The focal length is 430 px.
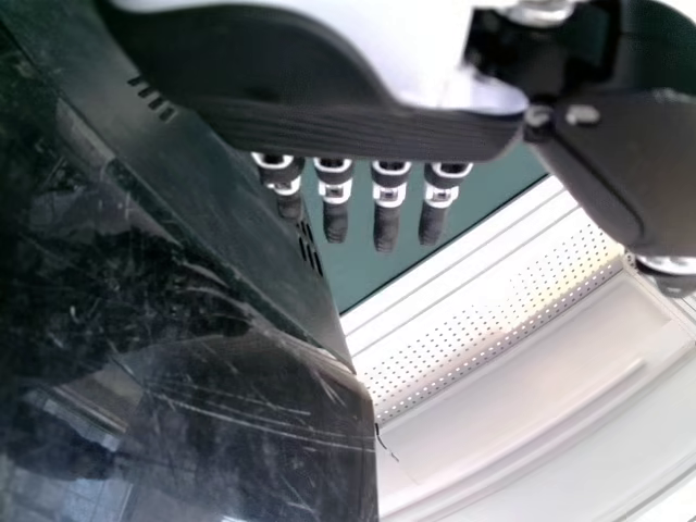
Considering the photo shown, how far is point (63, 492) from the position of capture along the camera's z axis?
2.84 inches

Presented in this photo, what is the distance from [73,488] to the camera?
7.4cm
